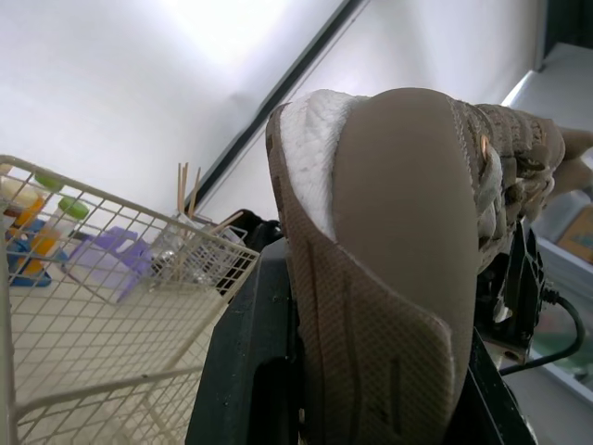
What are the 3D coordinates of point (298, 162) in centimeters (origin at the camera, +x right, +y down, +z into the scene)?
(0.0, -1.0, 6.6)

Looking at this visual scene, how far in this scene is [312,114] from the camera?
0.074 m

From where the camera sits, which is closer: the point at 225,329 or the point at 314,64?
the point at 225,329

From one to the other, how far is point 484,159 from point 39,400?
13.9cm

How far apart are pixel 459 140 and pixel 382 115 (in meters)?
0.017

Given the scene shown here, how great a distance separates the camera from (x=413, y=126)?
0.070 m

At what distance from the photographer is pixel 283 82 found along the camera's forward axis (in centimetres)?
100.2

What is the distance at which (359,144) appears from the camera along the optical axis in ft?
0.226

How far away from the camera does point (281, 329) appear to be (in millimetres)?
62

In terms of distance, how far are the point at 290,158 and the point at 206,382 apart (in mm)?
40

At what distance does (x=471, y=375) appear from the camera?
0.207ft

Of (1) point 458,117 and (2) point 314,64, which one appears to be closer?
(1) point 458,117

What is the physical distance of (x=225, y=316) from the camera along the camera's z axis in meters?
0.067

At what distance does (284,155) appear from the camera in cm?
6.7

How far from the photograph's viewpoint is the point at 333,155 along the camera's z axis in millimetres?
69

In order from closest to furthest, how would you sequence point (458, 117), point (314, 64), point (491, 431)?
point (491, 431) < point (458, 117) < point (314, 64)

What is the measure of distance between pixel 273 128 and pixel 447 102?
0.038 meters

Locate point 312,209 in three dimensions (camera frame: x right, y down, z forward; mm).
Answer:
(2, -2, 61)

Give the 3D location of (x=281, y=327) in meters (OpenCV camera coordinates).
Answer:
(-0.003, 0.018, 0.062)

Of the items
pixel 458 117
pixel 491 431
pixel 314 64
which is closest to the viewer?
pixel 491 431

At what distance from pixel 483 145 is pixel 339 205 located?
4.8cm

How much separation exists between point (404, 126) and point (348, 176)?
0.016 meters
